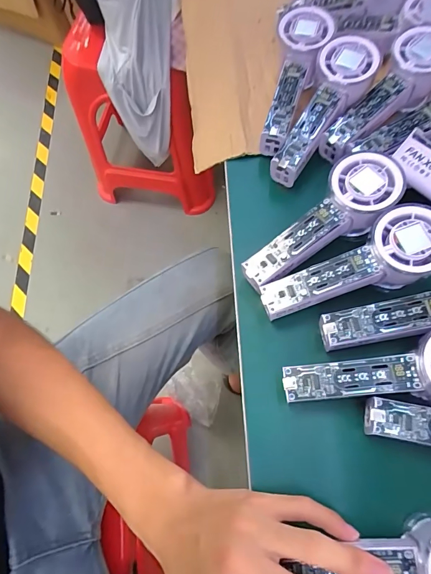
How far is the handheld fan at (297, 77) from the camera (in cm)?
36.9
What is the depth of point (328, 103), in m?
0.34
